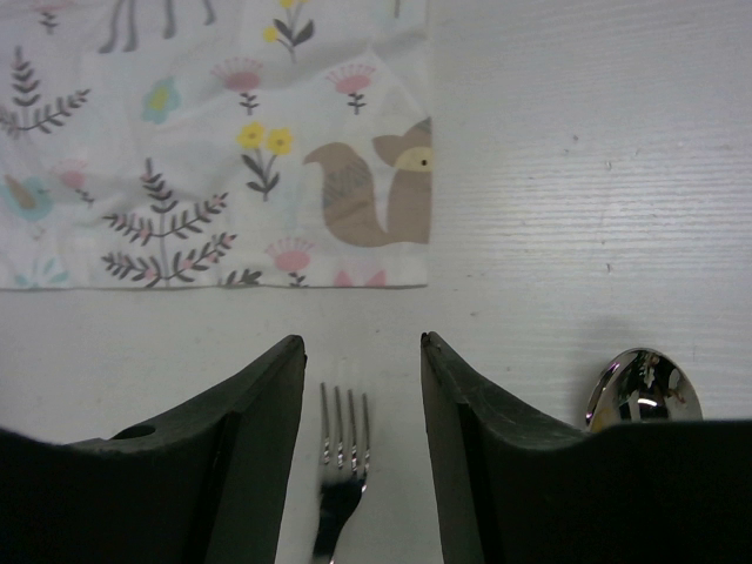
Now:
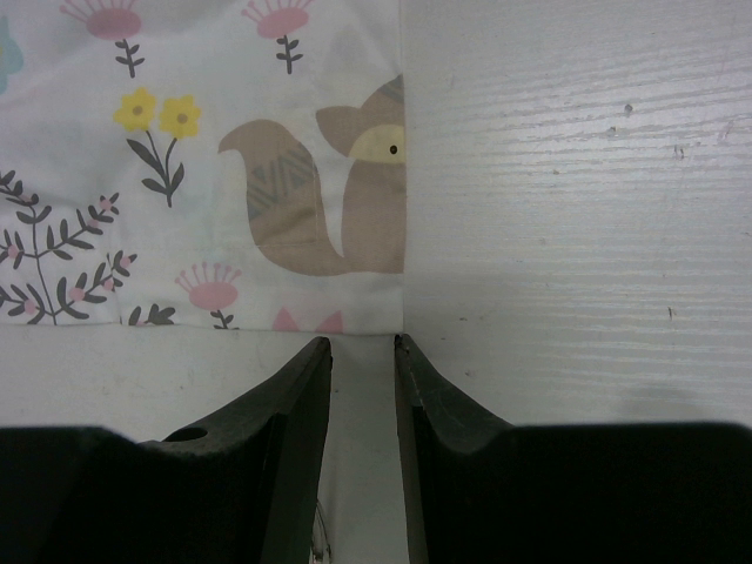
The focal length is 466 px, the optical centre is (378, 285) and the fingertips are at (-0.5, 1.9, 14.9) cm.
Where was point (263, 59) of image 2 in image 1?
[339, 105]
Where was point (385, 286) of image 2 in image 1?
[416, 252]
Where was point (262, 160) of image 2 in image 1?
[335, 168]
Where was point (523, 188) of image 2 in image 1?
[509, 188]
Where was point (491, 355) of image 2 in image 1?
[489, 300]
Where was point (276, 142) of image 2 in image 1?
[345, 157]
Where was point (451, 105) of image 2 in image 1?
[462, 136]
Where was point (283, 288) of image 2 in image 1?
[343, 255]
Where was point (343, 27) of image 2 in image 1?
[393, 88]
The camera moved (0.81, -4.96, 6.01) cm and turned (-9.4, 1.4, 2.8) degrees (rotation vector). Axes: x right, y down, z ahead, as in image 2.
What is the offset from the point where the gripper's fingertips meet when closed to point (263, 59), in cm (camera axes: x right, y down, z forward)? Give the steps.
In image 1: (339, 105)
Lens distortion: small
Corrected for the turn = (339, 105) rotated by (9.4, -1.4, -2.8) degrees = (312, 12)
Shift in x = 312 − 263 = 49 px
Pixels from centre = 312 − 378 = -66 px
Depth = (focal length × move right − pixels from centre × move ahead) ÷ shift = (466 × 0.81 − (-66) × 6.01) ÷ 49 = (377.46 − (-396.66)) ÷ 49 = 774.12 ÷ 49 = 15.8 cm
Right of the camera = (x − centre x) × depth ÷ focal length = (263 − 378) × 15.8 ÷ 466 = -3.9 cm
Down from the camera = (y − centre y) × depth ÷ focal length = (59 − 285) × 15.8 ÷ 466 = -7.7 cm
Offset = (right, down, depth) − fingertips = (-3.9, -7.7, 15.8) − (-0.5, 1.9, 14.9) = (-3.4, -9.6, 0.9) cm
Between the fingers? no
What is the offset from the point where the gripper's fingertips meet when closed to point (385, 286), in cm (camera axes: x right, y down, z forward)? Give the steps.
In image 1: (416, 252)
Lens distortion: small
Corrected for the turn = (416, 252) rotated by (9.4, -1.4, -2.8) degrees = (402, 172)
Shift in y = 172 − 286 = -114 px
Pixels from centre = 172 − 285 = -113 px
Depth = (focal length × move down − pixels from centre × move ahead) ÷ shift = (466 × (-4.96) − (-113) × 6.01) ÷ (-114) = (-2311.36 − (-679.13)) ÷ (-114) = -1632.23 ÷ (-114) = 14.3 cm
Right of the camera = (x − centre x) × depth ÷ focal length = (385 − 378) × 14.3 ÷ 466 = 0.2 cm
Down from the camera = (y − centre y) × depth ÷ focal length = (286 − 285) × 14.3 ÷ 466 = 0.0 cm
Offset = (right, down, depth) − fingertips = (0.2, 0.0, 14.3) − (-0.5, 1.9, 14.9) = (0.7, -1.9, -0.6) cm
Between the fingers? maybe
